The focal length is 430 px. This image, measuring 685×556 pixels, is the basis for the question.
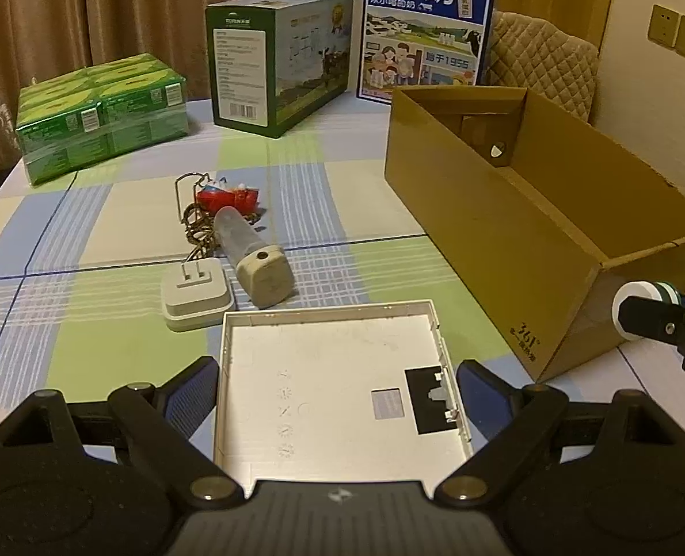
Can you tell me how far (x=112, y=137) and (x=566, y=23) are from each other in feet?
3.170

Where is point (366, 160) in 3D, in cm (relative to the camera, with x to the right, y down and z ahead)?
(3.4, -16.4, 58.7)

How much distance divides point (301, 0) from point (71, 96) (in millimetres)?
383

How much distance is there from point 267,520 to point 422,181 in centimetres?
42.9

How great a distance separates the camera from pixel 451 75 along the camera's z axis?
66.4 centimetres

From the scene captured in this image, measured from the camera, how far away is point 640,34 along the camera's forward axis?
27.43 inches

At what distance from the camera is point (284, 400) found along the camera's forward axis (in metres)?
0.150

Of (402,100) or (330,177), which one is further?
(330,177)

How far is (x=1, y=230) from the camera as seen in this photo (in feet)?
1.401

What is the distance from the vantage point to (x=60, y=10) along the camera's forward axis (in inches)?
42.09

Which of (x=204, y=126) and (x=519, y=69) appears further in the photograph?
(x=519, y=69)

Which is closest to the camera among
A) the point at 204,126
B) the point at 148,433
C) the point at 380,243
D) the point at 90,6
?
the point at 148,433

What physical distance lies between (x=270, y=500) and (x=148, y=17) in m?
1.619

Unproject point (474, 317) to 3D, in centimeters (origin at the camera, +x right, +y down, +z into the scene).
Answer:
(12.2, 3.7, 38.3)

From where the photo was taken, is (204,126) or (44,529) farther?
(204,126)

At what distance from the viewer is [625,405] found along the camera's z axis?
3.08 inches

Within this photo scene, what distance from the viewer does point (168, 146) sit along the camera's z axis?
0.593m

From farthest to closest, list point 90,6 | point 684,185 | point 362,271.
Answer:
1. point 90,6
2. point 684,185
3. point 362,271

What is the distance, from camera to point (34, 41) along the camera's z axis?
1092 millimetres

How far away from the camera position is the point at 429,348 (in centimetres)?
16.2

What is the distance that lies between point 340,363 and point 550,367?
22.8 cm

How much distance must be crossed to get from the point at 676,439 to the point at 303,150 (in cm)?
59.3

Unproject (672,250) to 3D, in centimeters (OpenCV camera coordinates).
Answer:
(26.2, -1.8, 26.7)
